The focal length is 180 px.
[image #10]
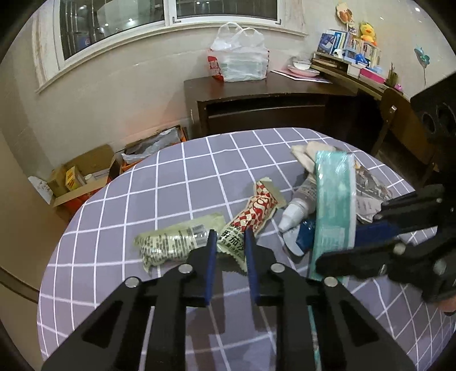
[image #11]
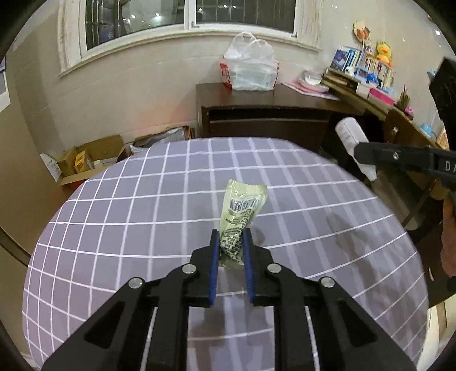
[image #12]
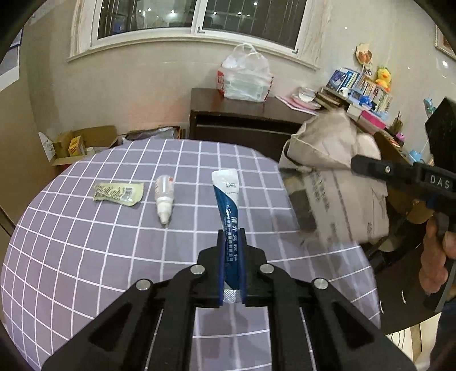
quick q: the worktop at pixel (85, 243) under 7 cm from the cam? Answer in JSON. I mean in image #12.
{"estimate": false}
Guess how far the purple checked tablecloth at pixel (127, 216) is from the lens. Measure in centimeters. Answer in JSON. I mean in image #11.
{"estimate_cm": 17.4}
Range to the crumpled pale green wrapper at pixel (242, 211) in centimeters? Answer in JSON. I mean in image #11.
{"estimate_cm": 13.7}
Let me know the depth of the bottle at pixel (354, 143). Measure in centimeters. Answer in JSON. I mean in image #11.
{"estimate_cm": 12.1}
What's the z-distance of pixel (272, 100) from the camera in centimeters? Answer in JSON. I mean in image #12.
{"estimate_cm": 91.3}
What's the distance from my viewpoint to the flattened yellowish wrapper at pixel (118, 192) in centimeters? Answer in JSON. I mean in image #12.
{"estimate_cm": 20.0}
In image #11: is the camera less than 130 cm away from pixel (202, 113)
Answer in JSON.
{"estimate": true}
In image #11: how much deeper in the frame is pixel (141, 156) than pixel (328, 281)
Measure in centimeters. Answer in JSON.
{"estimate_cm": 18.3}
